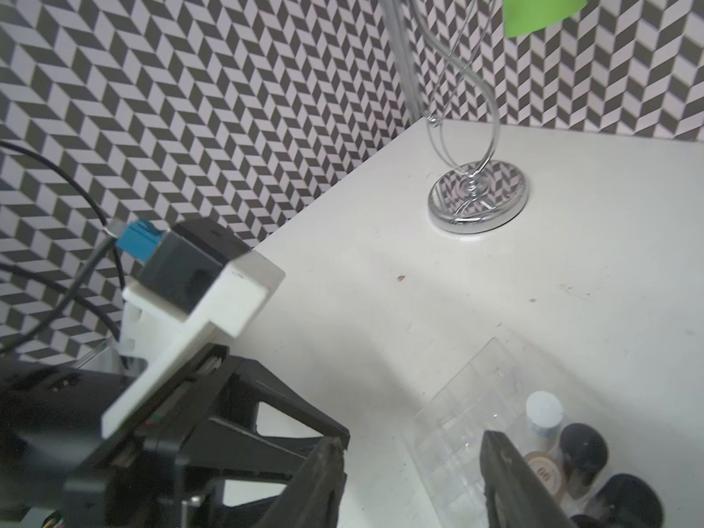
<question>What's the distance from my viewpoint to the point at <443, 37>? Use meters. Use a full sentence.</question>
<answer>The point at <443, 37> lies at roughly 0.580 m from the camera.</answer>
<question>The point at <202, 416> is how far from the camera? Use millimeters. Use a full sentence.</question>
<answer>Looking through the camera, the point at <202, 416> is about 144 mm away.</answer>
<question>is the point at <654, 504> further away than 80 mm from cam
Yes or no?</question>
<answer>Yes.</answer>
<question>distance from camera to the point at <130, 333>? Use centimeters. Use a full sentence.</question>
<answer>Looking through the camera, the point at <130, 333> is about 15.2 cm away.</answer>
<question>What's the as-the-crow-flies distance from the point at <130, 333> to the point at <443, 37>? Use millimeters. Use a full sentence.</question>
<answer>From the point at <130, 333> to the point at <443, 37> it is 684 mm.</answer>
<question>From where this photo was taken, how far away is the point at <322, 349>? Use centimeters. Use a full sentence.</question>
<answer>The point at <322, 349> is at a depth of 36.4 cm.</answer>
